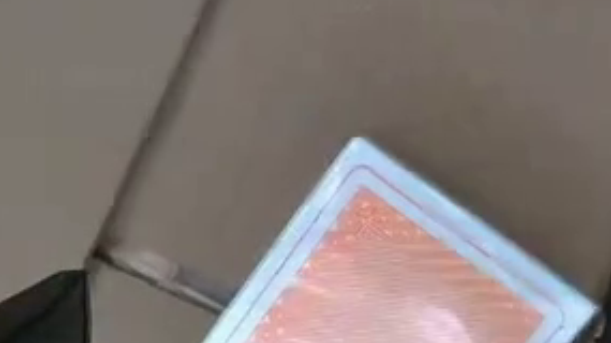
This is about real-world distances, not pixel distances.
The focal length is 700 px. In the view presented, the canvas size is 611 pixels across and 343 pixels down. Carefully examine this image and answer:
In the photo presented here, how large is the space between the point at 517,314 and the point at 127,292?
10.2 cm

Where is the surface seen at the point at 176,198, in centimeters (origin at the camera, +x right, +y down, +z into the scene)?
(-3.4, 0.7, 18.4)

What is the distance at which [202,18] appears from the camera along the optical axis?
0.577 feet

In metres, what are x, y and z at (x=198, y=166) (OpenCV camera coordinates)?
(-0.028, -0.001, 0.182)

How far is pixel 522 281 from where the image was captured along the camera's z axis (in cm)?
15.4

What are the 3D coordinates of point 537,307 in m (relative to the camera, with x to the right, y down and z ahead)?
(0.051, 0.030, 0.154)

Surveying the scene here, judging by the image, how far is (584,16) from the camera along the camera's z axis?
163 millimetres

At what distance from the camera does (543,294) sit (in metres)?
0.154

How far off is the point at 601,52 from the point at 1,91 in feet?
0.504

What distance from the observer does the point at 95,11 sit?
0.588ft

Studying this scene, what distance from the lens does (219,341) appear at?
0.168m

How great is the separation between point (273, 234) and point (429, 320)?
0.047 metres

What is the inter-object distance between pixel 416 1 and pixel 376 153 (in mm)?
40

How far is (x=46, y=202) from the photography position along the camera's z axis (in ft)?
0.621

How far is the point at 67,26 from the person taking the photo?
0.181 m

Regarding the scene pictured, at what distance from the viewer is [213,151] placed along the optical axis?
0.181 metres

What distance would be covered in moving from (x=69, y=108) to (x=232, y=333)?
7.4 cm

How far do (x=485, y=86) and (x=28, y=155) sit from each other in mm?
122
